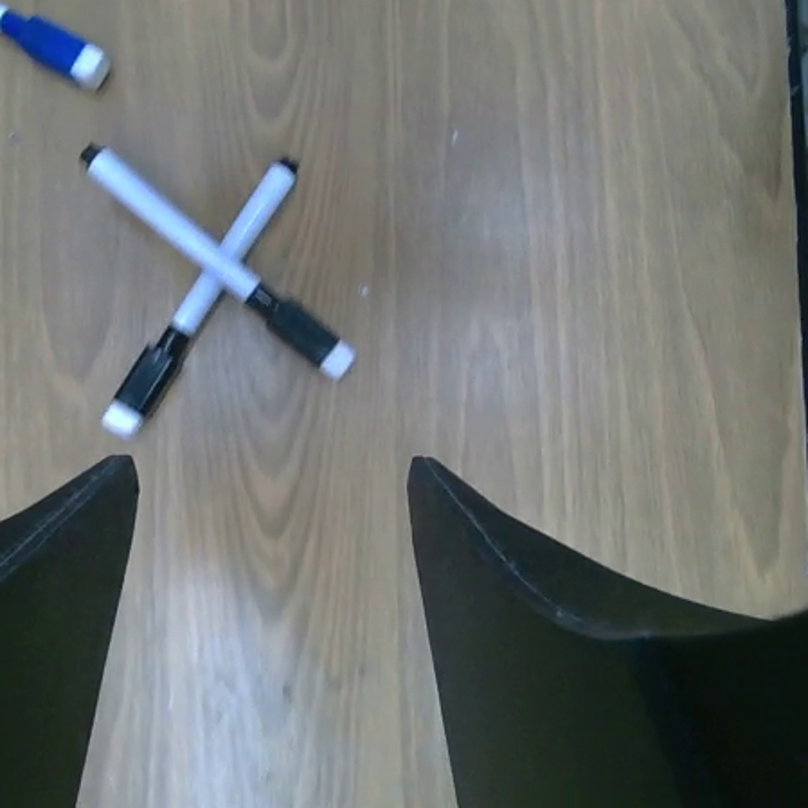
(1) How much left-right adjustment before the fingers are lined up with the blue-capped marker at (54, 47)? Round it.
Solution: 8 centimetres to the left
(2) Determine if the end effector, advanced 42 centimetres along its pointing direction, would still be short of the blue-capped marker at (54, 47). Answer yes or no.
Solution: No
